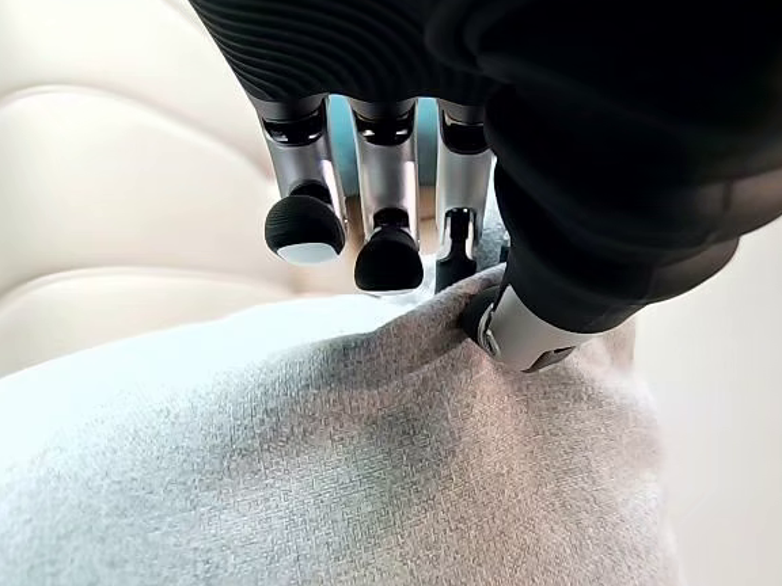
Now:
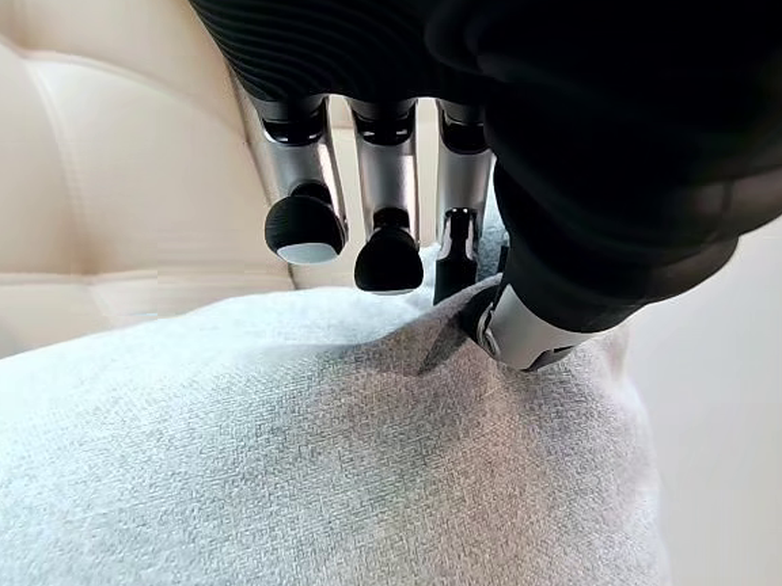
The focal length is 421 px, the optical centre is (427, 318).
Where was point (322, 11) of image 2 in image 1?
on the gripper
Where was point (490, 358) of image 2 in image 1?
moved
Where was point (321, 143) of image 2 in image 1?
on the gripper
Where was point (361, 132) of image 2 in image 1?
on the gripper
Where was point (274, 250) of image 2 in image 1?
on the gripper
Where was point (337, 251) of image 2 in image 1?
on the gripper
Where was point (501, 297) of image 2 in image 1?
on the gripper
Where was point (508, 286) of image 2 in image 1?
on the gripper
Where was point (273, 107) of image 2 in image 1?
on the gripper
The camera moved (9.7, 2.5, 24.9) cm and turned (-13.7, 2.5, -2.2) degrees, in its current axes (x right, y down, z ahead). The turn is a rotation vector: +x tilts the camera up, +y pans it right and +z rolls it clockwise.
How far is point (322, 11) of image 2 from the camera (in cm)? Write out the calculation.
Same point in image 1: it moves with the camera, so can't triangulate
Depth by eye ≈ 6.8 cm
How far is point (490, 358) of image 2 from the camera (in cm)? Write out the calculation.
Same point in image 1: it moved, so can't triangulate
Depth by eye ≈ 11.7 cm
